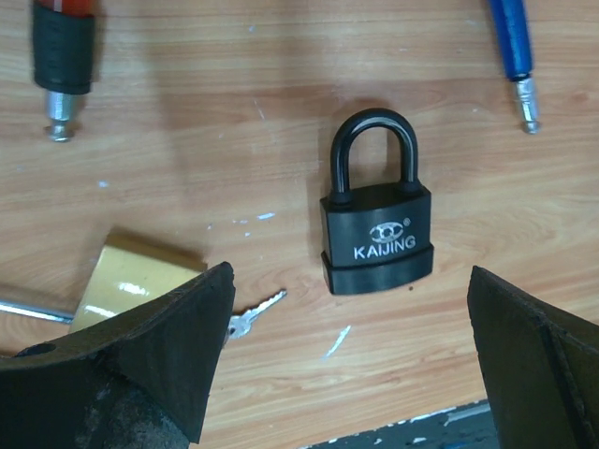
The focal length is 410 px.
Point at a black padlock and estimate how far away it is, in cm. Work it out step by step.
Position in the image: (377, 256)
Edges: (370, 109), (379, 290)
Size in pixels = √((379 − 370)² + (290 − 109)²) = 181 px
Real size ≈ 8.6 cm
Distance = focal length × real size / size in pixels = 410 × 8.6 / 181 = 19.5 cm
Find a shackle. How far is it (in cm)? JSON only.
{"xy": [377, 117], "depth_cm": 17.4}
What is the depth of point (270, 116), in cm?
17.3
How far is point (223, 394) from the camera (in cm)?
25.6
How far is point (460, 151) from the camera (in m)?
0.210
